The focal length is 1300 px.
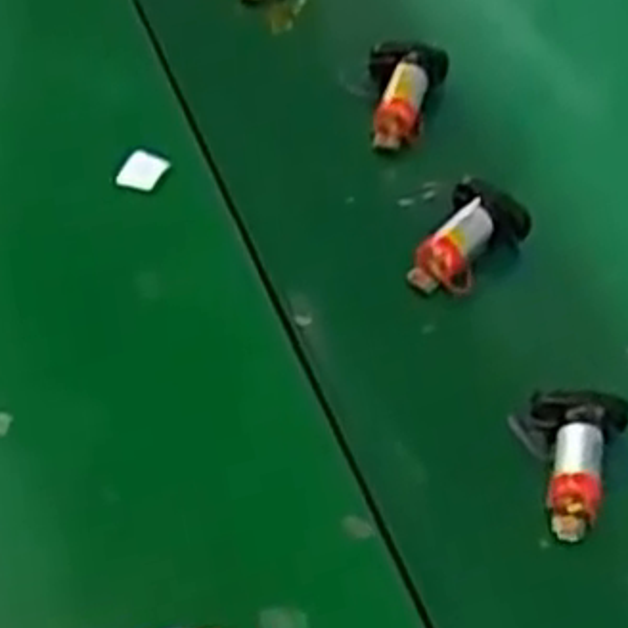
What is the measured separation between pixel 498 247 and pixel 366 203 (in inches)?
2.18

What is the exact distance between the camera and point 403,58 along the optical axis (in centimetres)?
55.4

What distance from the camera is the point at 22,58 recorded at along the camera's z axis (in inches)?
21.80

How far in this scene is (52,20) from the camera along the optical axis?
576 mm

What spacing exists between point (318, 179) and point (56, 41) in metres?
0.136

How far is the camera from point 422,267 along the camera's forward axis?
493mm

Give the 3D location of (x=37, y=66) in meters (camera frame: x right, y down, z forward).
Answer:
(-0.117, -0.105, 0.552)

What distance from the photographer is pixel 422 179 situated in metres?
0.536

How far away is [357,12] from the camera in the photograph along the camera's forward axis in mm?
597

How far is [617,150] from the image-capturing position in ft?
1.988

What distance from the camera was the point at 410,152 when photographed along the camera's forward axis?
544 mm

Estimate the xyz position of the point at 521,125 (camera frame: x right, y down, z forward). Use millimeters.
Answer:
(92, -84, 590)

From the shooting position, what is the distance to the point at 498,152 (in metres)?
0.574

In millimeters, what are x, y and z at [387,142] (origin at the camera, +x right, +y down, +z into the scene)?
(30, -70, 542)
